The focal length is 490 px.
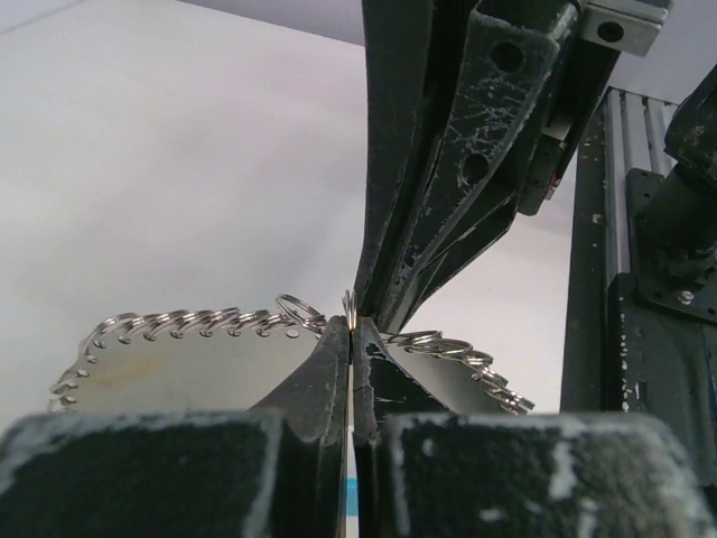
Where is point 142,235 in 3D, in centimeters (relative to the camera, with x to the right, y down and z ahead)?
(-17.1, -2.6, 38.2)

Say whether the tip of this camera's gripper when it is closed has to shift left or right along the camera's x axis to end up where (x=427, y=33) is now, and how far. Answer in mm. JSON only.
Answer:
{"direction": "right", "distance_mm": 19}

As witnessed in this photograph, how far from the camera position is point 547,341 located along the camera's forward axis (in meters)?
0.352

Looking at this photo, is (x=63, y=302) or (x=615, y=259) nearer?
(x=63, y=302)

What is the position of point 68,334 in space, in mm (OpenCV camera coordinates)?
(-190, 43, 314)

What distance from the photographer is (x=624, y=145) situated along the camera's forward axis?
1.849ft

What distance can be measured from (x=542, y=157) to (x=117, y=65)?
0.570m

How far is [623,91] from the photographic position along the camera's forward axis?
25.70 inches

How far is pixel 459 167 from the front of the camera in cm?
13.8

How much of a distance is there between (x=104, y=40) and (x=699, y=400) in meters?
0.724

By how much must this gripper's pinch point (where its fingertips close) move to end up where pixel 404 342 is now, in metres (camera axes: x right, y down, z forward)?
(0.018, 0.007, 0.017)

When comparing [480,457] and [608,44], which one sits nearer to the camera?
[480,457]

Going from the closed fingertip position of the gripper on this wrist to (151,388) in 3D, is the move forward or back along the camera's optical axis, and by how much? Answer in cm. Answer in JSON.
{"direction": "forward", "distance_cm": 2.8}

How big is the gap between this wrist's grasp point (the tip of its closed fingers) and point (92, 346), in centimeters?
9.1

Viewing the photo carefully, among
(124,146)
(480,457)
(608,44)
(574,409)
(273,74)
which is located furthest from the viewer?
(273,74)

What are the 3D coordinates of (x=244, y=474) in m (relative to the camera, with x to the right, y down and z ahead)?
(-0.007, 0.013, 0.031)

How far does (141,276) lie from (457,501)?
36.4 centimetres

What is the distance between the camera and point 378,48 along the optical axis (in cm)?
13.2

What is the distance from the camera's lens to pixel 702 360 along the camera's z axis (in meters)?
0.348

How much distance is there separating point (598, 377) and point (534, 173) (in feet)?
0.783

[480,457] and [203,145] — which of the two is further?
[203,145]

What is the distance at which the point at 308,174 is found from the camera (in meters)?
0.459

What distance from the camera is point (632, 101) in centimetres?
63.0

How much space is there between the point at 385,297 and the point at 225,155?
0.353 m

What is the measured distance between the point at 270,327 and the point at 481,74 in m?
0.097

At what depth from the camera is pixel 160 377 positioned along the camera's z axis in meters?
0.172

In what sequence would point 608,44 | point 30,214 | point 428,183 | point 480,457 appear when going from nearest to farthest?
1. point 480,457
2. point 608,44
3. point 428,183
4. point 30,214
